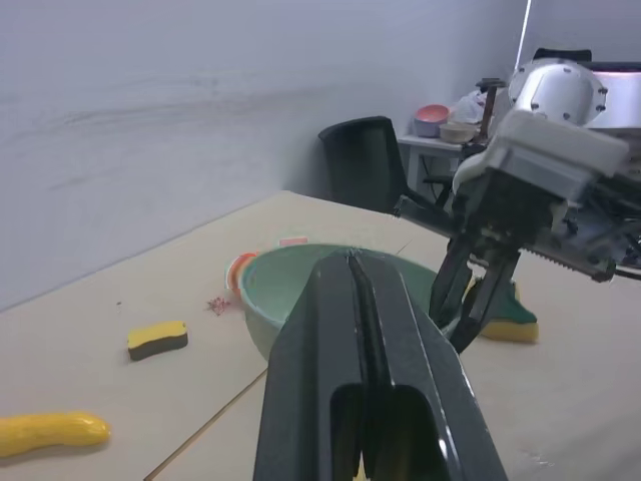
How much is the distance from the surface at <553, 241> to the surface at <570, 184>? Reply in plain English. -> About 4.1 centimetres apart.
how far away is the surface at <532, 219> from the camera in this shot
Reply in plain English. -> 19.6 centimetres.
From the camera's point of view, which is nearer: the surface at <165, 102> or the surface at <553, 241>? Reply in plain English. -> Looks like the surface at <553, 241>.
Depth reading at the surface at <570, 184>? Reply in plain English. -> 16.9 centimetres.
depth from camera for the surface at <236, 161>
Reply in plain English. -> Estimated at 83.6 centimetres.
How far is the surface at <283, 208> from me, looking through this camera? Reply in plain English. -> Approximately 90.0 centimetres.
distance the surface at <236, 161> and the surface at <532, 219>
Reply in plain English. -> Around 71.7 centimetres.
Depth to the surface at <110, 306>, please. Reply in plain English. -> Roughly 52.8 centimetres.
